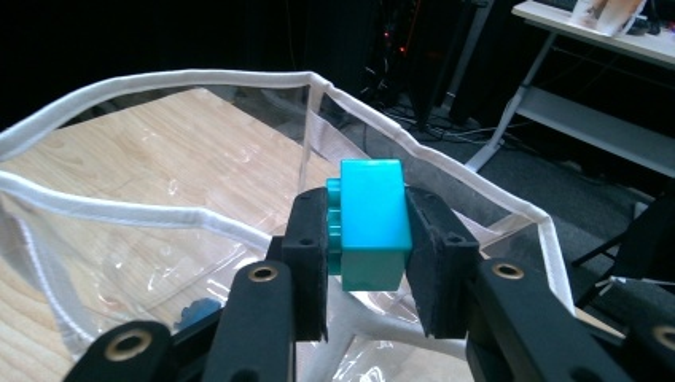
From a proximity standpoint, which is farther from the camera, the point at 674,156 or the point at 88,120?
the point at 674,156

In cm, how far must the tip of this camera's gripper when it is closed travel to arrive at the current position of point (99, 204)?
10.9

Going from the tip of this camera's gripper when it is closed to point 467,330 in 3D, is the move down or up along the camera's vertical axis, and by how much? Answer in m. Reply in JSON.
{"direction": "down", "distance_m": 0.024}

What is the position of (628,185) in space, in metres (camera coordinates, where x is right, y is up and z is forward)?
(1.533, 0.030, 1.809)

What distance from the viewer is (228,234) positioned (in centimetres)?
15.4

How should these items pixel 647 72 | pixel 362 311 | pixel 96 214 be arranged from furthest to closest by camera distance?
pixel 647 72 → pixel 96 214 → pixel 362 311

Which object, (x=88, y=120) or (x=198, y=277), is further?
(x=88, y=120)

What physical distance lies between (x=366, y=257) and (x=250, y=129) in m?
0.493

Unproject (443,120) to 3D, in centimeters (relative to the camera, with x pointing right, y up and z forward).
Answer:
(63.3, 42.2, 205.5)

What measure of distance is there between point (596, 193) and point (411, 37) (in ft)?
4.124

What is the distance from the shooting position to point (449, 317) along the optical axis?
7.7cm

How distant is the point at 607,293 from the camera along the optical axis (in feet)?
3.731

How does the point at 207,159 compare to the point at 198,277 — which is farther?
the point at 207,159

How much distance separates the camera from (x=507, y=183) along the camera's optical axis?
1689 mm

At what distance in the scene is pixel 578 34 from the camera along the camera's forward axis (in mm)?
1127

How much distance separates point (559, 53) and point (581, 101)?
257 mm

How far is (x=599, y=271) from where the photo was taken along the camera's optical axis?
131.1 cm

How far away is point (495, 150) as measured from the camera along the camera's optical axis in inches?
72.81

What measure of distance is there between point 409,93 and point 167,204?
5.937 feet

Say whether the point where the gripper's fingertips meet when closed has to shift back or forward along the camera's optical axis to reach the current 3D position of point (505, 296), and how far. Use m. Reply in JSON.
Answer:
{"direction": "back", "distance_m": 0.051}

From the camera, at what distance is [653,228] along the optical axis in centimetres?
74.0

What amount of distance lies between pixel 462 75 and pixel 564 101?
53.3 centimetres

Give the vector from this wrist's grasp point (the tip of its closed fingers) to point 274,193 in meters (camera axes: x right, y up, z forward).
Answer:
(-0.090, 0.004, 0.339)

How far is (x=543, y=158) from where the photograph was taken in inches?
75.54

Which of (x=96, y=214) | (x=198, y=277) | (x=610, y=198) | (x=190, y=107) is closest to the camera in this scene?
(x=96, y=214)

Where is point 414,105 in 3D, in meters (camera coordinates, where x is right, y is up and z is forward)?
(0.422, 0.463, 1.877)

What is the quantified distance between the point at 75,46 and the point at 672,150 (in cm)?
229.1
